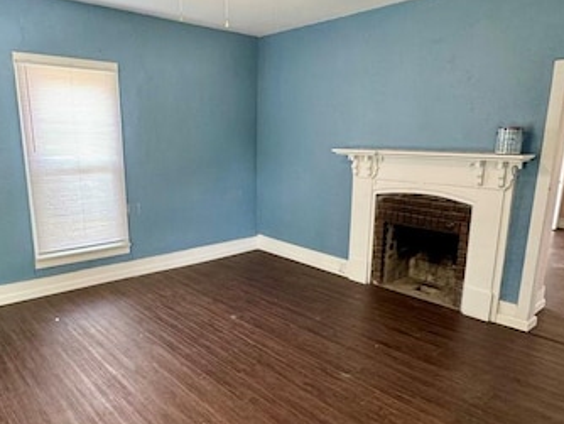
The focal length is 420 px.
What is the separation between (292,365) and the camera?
279 cm

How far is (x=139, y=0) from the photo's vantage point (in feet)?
12.7

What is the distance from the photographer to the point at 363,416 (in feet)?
7.55

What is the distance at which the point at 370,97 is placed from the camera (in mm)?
4317

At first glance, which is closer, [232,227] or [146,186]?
[146,186]

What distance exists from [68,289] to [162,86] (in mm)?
2342

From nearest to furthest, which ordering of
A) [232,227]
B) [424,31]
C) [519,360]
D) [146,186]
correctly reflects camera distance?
[519,360] → [424,31] → [146,186] → [232,227]

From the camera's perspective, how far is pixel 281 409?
233cm

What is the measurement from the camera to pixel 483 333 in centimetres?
335

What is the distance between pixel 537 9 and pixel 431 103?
3.20 feet

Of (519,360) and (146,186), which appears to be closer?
(519,360)

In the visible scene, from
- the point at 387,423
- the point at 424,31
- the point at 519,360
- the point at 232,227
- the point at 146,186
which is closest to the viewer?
the point at 387,423

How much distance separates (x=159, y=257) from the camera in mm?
4752

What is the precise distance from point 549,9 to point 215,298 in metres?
3.49

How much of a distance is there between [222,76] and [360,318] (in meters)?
3.25

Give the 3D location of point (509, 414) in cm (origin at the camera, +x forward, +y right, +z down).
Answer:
(236, 127, 116)

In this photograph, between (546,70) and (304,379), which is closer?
(304,379)

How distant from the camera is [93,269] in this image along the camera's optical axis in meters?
4.24

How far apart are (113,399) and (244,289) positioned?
1.94 meters

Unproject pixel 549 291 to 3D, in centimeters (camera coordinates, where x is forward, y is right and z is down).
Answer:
(426, 265, 81)

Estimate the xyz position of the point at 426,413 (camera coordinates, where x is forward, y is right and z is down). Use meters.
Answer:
(2.35, 0.81, 1.15)

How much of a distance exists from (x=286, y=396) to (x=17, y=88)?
336 cm

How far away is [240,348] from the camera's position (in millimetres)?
2993
